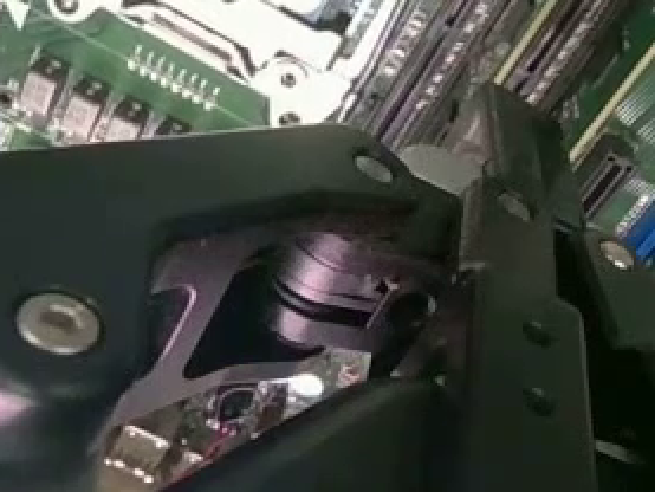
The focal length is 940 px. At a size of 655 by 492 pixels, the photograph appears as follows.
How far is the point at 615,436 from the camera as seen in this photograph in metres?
0.103

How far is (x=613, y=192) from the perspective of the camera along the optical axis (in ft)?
0.693

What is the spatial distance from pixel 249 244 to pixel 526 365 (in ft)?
0.107

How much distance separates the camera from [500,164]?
138mm

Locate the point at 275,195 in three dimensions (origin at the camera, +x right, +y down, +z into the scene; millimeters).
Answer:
(-5, -6, 104)

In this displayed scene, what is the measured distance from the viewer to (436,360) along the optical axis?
98 mm

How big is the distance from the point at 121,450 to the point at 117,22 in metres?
0.121

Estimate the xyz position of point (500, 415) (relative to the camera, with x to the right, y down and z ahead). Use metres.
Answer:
(0.015, 0.015, 0.082)

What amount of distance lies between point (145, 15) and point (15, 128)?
51 millimetres

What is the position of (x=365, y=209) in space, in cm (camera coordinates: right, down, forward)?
(0.5, -0.4, 11.3)

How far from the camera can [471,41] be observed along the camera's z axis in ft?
0.658

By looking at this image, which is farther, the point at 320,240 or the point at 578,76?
the point at 578,76

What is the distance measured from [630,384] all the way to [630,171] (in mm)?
113

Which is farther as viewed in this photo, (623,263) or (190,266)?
(623,263)

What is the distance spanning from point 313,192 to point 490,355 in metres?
0.030

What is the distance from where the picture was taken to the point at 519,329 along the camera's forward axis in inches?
3.75

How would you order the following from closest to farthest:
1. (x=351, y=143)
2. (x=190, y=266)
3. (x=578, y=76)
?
(x=190, y=266) < (x=351, y=143) < (x=578, y=76)

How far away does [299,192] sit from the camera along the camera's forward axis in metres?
0.106

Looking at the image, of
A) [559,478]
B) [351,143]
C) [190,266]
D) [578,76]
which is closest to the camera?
[559,478]

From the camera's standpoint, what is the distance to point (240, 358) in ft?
0.355

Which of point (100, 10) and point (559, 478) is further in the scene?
point (100, 10)

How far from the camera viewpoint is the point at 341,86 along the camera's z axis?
0.696 feet

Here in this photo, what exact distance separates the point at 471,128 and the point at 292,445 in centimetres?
9.0
